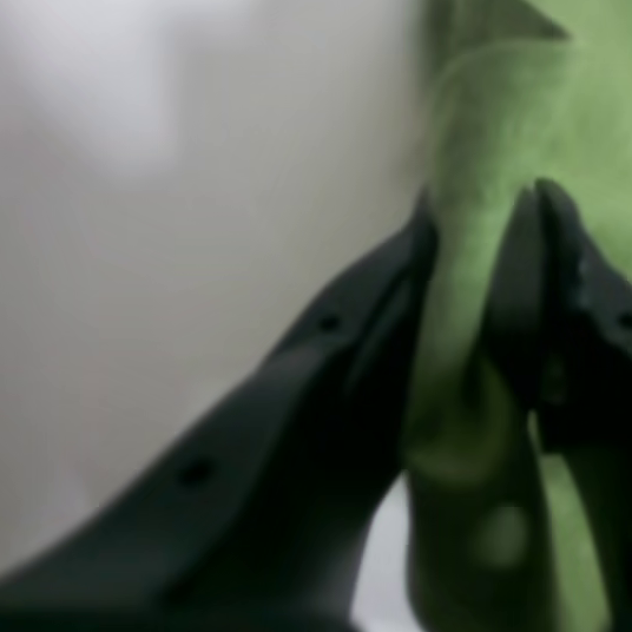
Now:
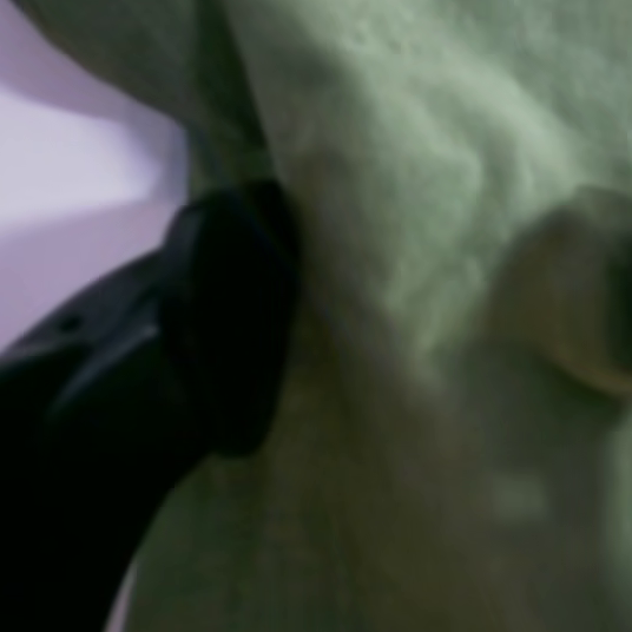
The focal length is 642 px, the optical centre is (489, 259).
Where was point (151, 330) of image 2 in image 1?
on the gripper
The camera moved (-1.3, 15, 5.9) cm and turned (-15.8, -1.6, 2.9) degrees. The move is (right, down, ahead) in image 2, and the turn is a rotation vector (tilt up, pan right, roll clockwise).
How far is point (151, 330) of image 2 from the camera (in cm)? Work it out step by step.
Same point in image 1: it moves with the camera, so can't triangulate
Estimated depth ≈ 7.5 cm
